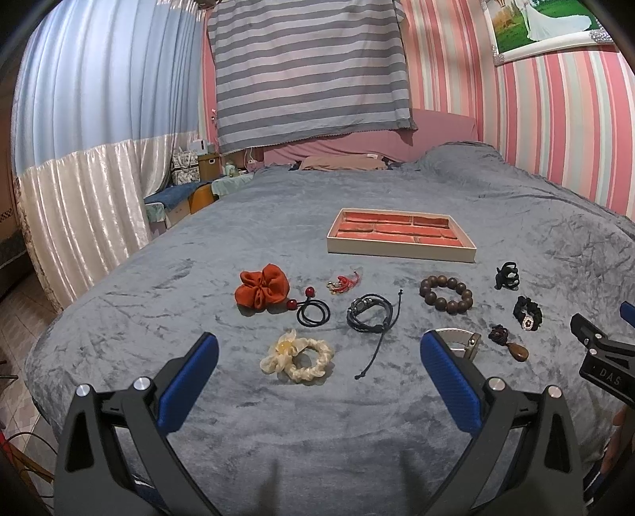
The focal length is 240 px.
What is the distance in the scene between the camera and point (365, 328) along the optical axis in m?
0.309

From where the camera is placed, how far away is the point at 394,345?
285 mm

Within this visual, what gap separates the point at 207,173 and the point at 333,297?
7.212 ft

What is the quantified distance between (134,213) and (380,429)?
5.914 feet

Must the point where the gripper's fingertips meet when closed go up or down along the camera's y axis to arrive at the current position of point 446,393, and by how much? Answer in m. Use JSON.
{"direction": "down", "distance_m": 0.019}

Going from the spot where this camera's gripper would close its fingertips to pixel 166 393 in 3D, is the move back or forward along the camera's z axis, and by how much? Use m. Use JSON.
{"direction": "back", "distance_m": 0.069}

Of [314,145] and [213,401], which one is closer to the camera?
[213,401]

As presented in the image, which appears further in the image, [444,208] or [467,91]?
[467,91]

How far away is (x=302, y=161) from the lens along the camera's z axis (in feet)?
6.385

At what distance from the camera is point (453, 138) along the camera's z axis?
1.741m

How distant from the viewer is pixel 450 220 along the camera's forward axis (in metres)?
0.636

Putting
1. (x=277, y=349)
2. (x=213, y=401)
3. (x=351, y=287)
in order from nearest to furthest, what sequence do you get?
1. (x=213, y=401)
2. (x=277, y=349)
3. (x=351, y=287)

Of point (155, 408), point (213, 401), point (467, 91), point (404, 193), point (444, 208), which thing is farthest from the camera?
point (467, 91)

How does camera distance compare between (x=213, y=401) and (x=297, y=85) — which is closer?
(x=213, y=401)

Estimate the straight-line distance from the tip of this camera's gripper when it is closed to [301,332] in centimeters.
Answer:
20.2

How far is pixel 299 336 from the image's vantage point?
31.3 centimetres

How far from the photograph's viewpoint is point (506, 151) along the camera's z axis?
1.345 meters

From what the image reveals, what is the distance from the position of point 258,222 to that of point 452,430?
0.713 meters

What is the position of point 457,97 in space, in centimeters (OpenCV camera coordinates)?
(131.8, -154.1, 165.7)

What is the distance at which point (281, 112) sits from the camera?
5.952 feet

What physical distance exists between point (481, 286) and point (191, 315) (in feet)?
1.672

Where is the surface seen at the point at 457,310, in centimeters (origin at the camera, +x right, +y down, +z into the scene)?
(21.0, 7.5, 32.2)

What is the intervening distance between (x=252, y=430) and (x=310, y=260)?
0.353m

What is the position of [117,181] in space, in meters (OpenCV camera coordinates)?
(-1.298, -0.512, 1.122)

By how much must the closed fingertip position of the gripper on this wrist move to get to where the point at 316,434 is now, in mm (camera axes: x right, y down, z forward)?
(-1, 128, 57)

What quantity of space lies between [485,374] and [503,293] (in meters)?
0.203

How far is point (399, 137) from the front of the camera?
1830mm
